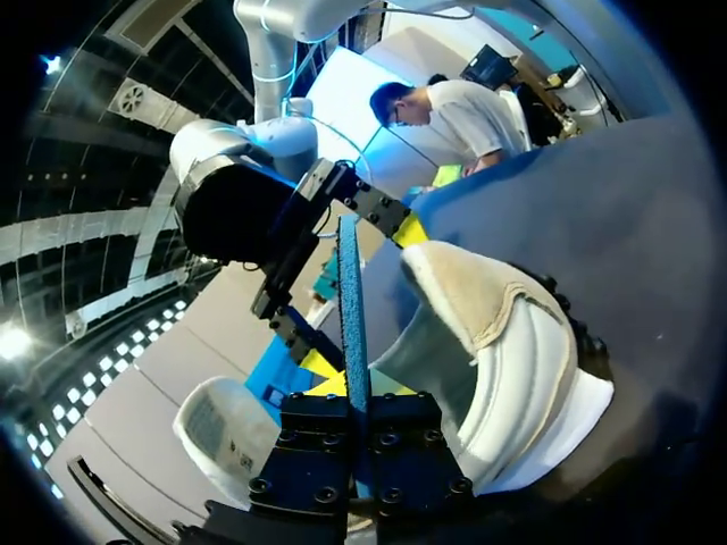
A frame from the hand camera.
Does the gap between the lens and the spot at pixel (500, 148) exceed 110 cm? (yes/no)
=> no
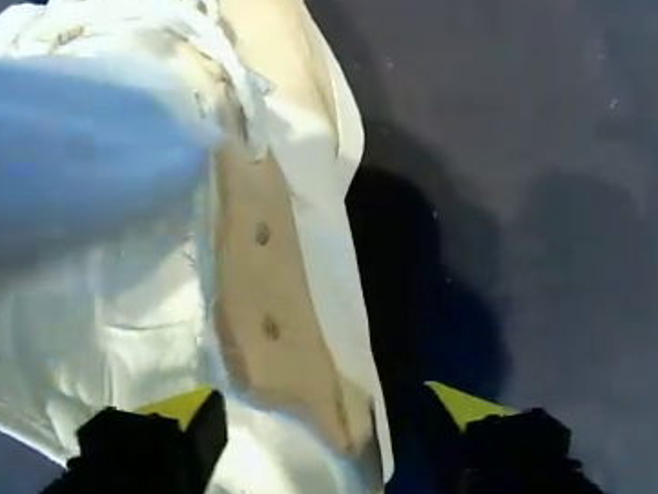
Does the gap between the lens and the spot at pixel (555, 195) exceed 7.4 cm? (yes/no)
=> yes
